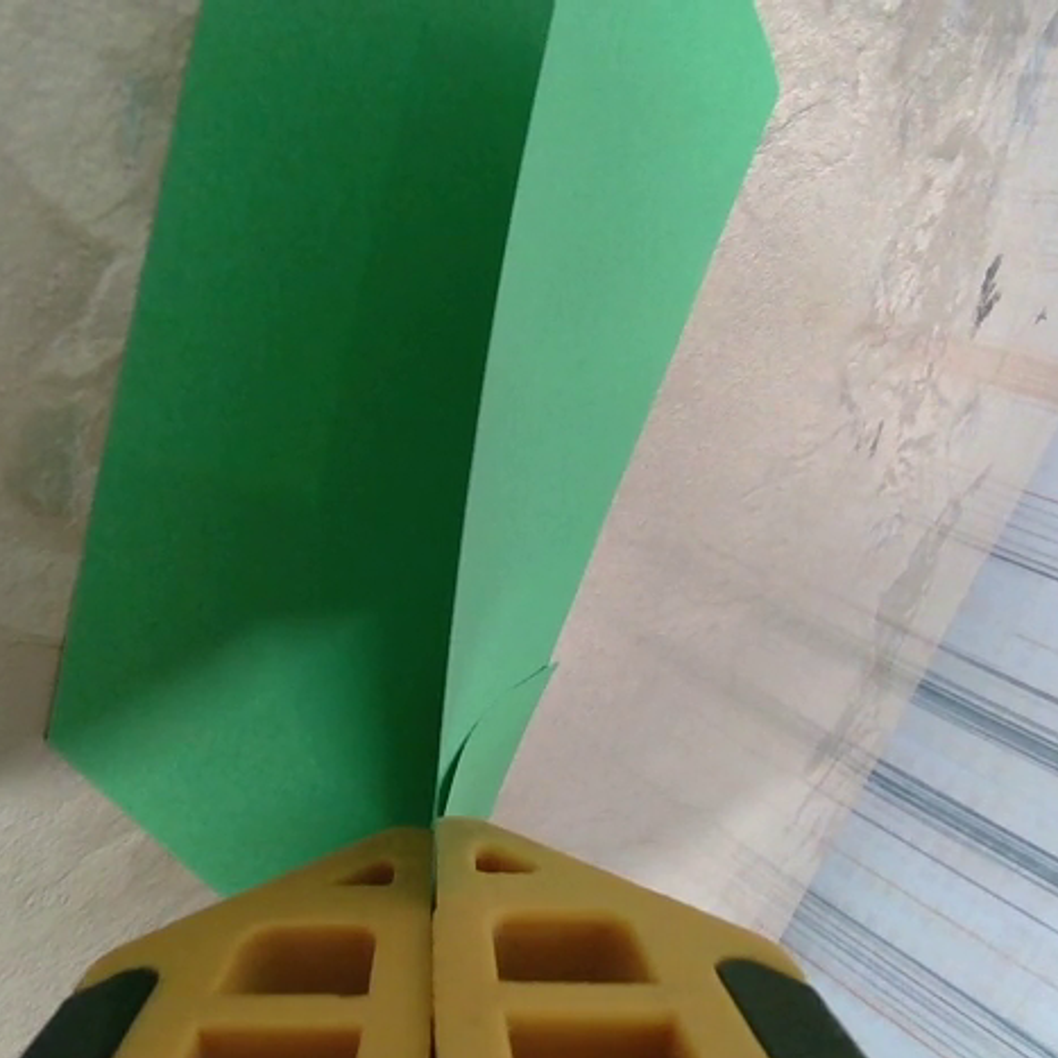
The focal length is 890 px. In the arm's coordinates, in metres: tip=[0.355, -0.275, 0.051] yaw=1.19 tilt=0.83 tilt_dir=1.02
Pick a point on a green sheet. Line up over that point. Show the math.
Green sheet: at (442, 214)
Spot straight below the gripper: (324, 777)
Gap right in the image: about 0.025 m
Gap up in the image: about 0.059 m
Image right, in the arm's axes = (cos(yaw), sin(yaw)) = (cos(1.19), sin(1.19)) = (0.372, 0.928)
Image up, in the arm's axes = (-sin(yaw), cos(yaw)) = (-0.928, 0.372)
Move = gap right * image right + gap up * image up = 0.025 * (0.372, 0.928) + 0.059 * (-0.928, 0.372) = (-0.045, 0.045) m
New position = tip + move = (0.355, -0.275) + (-0.045, 0.045) = (0.310, -0.230) m
Length of the move = sqrt((-0.045)^2 + 0.045^2) = 0.064 m
Already lined up (within 0.02 m)? 0.064 >= 0.02, so no
